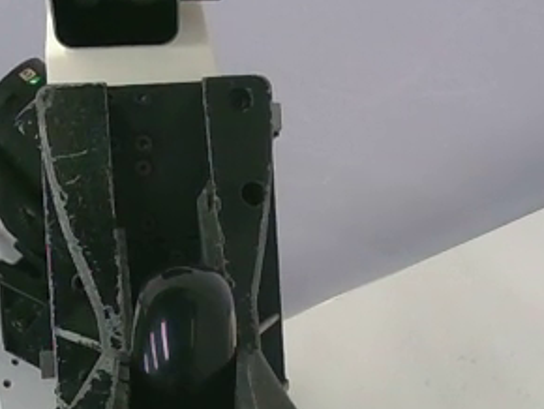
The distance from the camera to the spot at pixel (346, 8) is 72.7 centimeters.
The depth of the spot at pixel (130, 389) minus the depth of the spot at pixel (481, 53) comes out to -64.0 centimeters.
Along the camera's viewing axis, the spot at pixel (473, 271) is 69.2 centimeters out.
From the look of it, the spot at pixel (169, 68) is 25.1 centimeters from the camera.
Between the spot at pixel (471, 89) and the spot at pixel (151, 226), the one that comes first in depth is the spot at pixel (151, 226).
